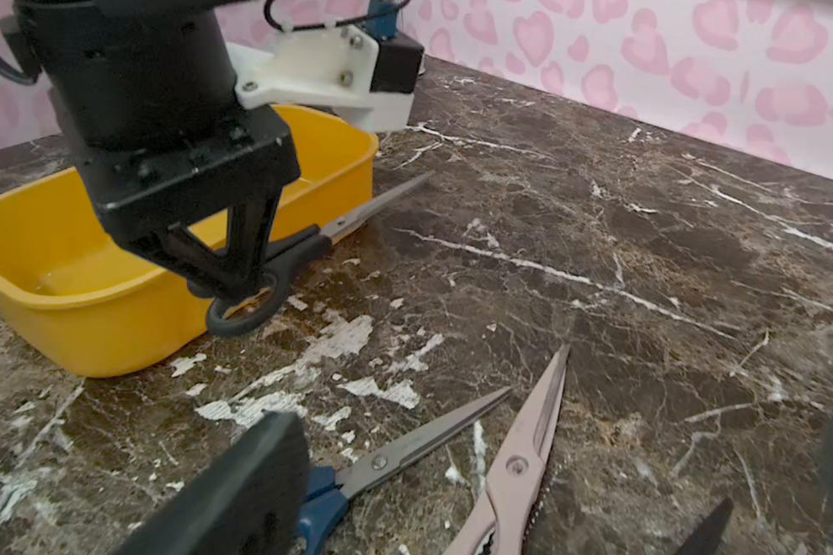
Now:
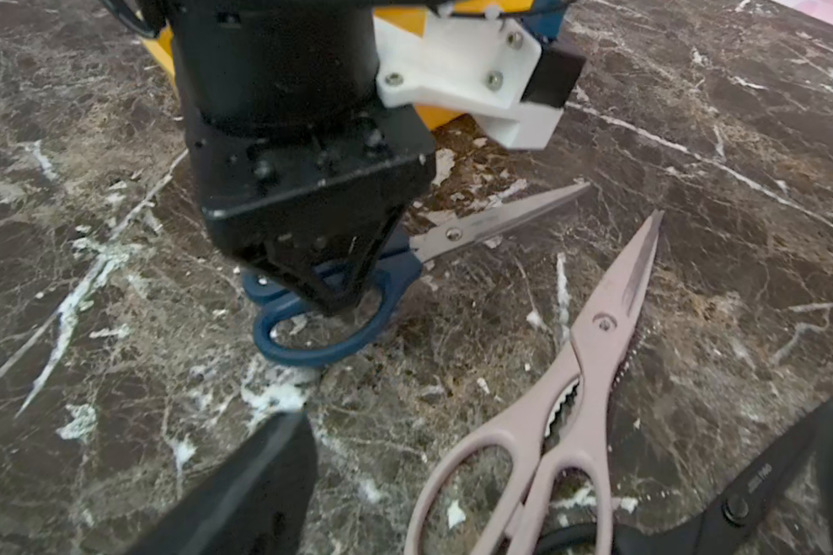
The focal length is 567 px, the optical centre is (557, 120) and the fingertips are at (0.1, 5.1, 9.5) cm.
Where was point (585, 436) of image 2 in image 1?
out of view
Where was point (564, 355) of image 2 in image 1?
[480, 506]
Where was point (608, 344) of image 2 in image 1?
[521, 487]
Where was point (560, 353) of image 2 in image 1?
[477, 504]
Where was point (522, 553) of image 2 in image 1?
out of view
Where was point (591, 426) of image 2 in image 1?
out of view
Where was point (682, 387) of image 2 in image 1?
[593, 516]
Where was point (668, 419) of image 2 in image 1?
[580, 551]
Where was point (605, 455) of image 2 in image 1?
out of view
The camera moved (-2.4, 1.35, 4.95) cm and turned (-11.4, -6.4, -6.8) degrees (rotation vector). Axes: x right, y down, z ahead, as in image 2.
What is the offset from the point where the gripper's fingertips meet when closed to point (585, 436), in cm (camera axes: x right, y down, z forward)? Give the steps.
Same point in image 1: out of view, so can't triangulate
Depth by eye: about 21.7 cm
Right of the camera: about 1.1 cm
Down from the camera: about 11.3 cm
From the fingertips = (right, down, depth) - fingertips = (1.1, 11.3, 21.7) - (0.1, 5.1, 9.5) = (1.0, 6.2, 12.2) cm
Between the fingers? no
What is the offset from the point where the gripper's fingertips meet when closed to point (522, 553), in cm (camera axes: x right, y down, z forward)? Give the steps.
Same point in image 1: out of view, so can't triangulate
Depth by eye: about 18.5 cm
Right of the camera: about -1.1 cm
Down from the camera: about 13.2 cm
From the fingertips = (right, down, depth) - fingertips = (-1.1, 13.2, 18.5) - (0.1, 5.1, 9.5) = (-1.2, 8.1, 9.0) cm
Between the fingers? no
